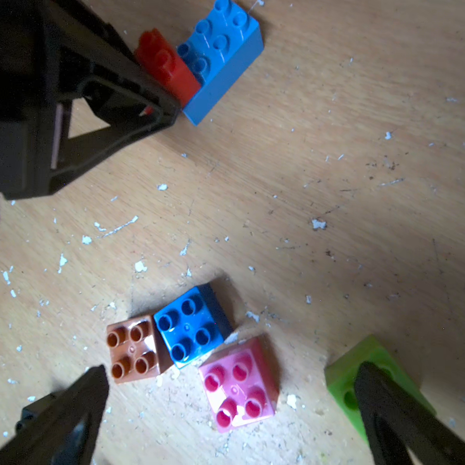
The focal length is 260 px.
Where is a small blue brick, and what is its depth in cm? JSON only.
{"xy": [193, 323], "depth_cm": 14.2}
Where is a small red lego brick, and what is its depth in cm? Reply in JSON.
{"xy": [156, 55], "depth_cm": 13.2}
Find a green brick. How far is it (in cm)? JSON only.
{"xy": [368, 351], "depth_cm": 12.0}
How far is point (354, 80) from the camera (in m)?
0.15
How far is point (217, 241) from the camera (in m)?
0.16
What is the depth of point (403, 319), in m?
0.13
